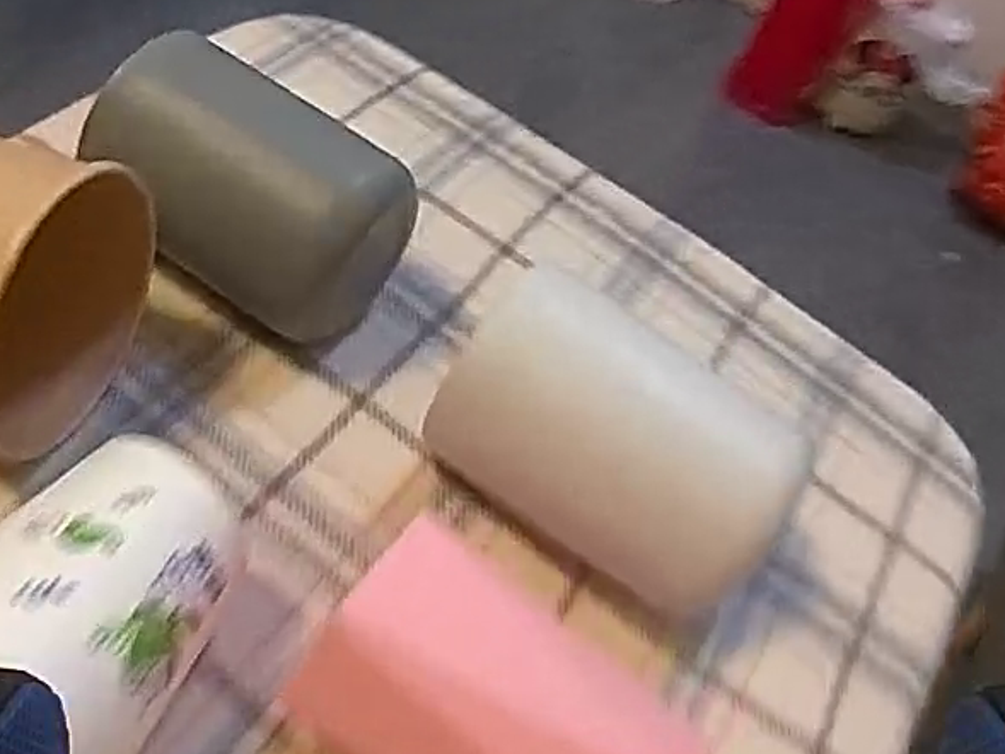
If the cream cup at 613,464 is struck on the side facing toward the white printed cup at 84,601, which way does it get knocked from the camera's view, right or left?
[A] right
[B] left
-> A
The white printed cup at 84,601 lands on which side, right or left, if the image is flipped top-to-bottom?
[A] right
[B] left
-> B
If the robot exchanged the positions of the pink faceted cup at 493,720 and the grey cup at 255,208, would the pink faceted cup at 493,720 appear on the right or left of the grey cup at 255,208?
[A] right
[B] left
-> B
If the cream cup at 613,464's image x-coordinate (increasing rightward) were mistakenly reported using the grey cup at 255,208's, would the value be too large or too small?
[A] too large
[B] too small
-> B
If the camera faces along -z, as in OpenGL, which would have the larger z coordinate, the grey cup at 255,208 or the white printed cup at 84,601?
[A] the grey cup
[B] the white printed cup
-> B
